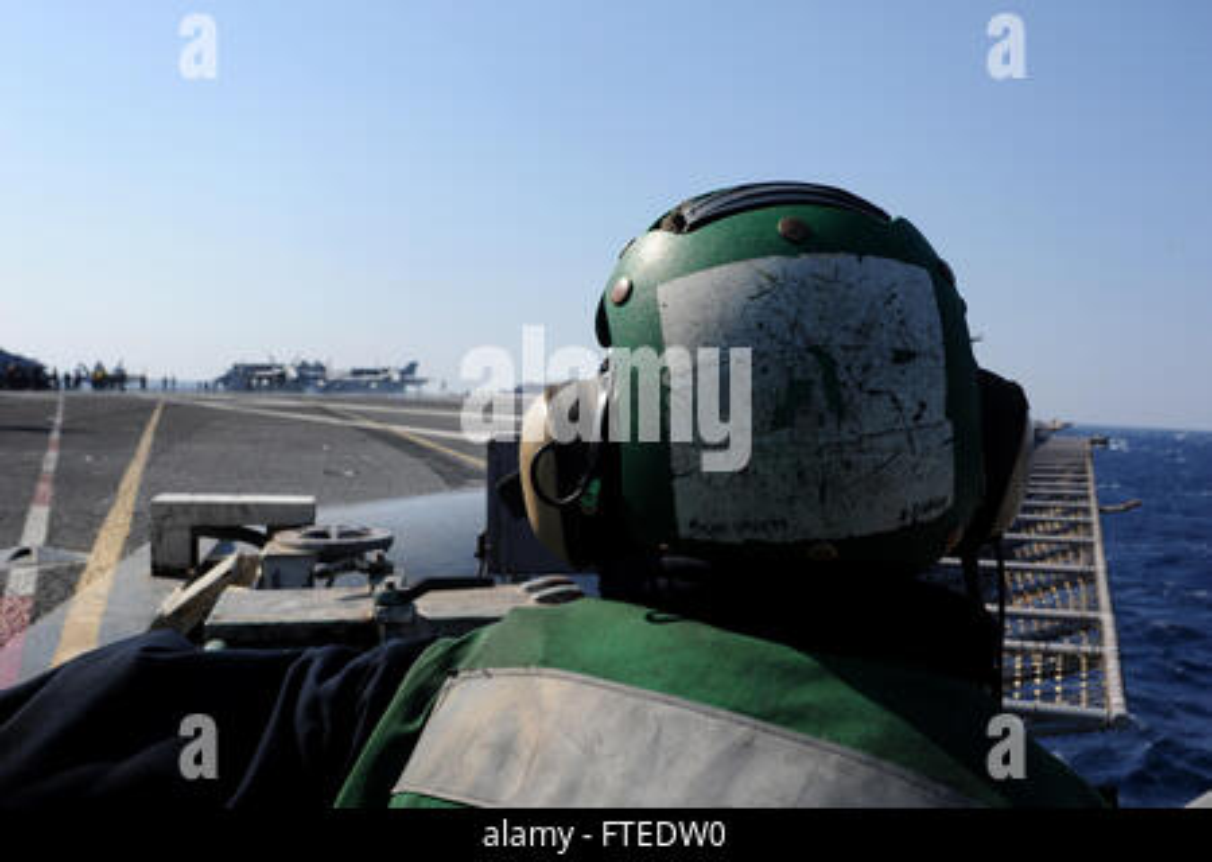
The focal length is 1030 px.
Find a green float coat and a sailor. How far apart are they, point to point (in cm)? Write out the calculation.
Green float coat: pixel (731, 685), depth ~ 50.5 cm
Sailor: pixel (750, 550), depth ~ 60.2 cm
Difference across the image ~ 5.9 cm
Depth difference = 60.2 - 50.5 = 9.7 cm
Total distance = sqrt(difference across the image**2 + depth difference**2) = sqrt(5.9**2 + 9.7**2) = 11.4 cm
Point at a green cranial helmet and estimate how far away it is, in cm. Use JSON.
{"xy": [790, 383], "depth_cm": 58.8}
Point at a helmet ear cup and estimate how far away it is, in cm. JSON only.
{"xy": [569, 472], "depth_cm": 68.2}
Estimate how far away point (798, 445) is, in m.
0.591
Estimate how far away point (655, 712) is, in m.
0.501
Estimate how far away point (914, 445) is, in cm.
61.0
